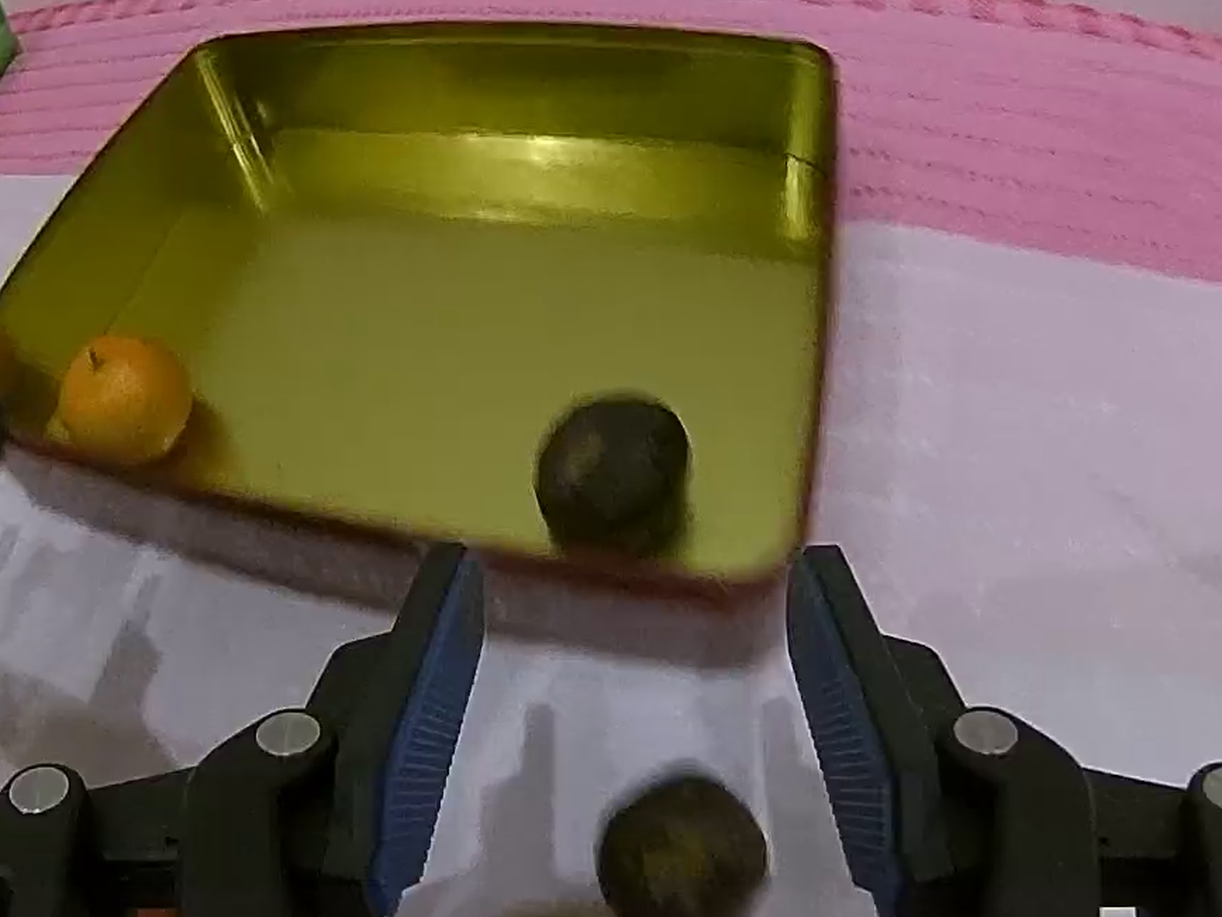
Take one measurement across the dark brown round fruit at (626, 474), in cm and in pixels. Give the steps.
Real size ≈ 3.4 cm
Opposite edges: (537, 465), (685, 481)
Apparent size = √((685 − 537)² + (481 − 465)²) = 149 px
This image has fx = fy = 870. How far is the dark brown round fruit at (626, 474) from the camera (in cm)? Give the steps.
Depth = focal length × real size ÷ apparent size = 870 × 3.4 ÷ 149 = 19.9 cm
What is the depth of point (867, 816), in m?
0.074
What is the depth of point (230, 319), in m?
0.261
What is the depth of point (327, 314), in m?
0.260
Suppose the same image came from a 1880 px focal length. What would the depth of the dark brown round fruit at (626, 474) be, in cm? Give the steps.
Depth = focal length × real size ÷ apparent size = 1880 × 3.4 ÷ 149 = 42.9 cm
